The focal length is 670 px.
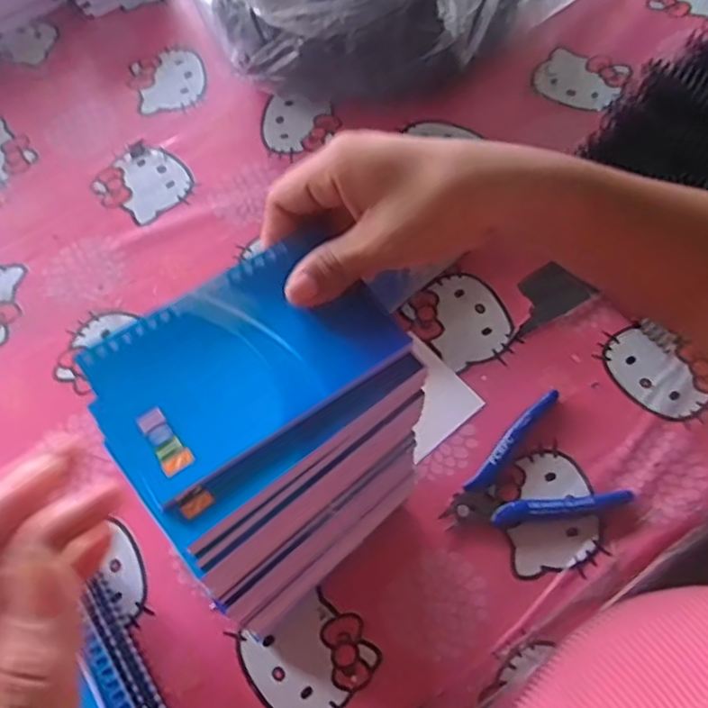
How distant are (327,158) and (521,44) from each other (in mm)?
430

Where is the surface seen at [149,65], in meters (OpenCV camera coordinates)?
(-0.200, -0.282, 0.657)

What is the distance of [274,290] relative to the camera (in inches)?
12.47

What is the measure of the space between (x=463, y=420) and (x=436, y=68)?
0.311 meters

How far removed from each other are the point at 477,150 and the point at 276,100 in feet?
1.288

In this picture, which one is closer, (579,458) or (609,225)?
(609,225)

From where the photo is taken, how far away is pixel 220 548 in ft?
0.956

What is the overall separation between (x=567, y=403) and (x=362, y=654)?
0.222 metres

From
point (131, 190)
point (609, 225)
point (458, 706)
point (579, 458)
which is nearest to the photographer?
point (609, 225)

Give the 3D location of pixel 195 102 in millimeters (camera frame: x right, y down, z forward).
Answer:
(-150, -238, 635)

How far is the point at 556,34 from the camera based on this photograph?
64.6 cm

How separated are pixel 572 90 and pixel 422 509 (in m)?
0.409

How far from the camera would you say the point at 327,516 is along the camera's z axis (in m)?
0.352

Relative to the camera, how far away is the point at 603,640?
28.3 centimetres

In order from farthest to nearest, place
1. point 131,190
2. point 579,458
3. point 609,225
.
point 131,190 > point 579,458 > point 609,225

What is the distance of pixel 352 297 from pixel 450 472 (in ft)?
0.645

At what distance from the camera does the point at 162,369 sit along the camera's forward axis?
0.301 meters

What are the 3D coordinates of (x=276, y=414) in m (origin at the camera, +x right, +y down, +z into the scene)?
(-0.034, 0.027, 0.298)

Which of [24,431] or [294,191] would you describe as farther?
[24,431]

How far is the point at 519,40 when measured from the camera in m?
0.636

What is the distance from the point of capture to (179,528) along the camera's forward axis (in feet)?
0.921

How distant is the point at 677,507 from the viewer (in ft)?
1.459

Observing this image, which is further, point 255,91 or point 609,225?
point 255,91
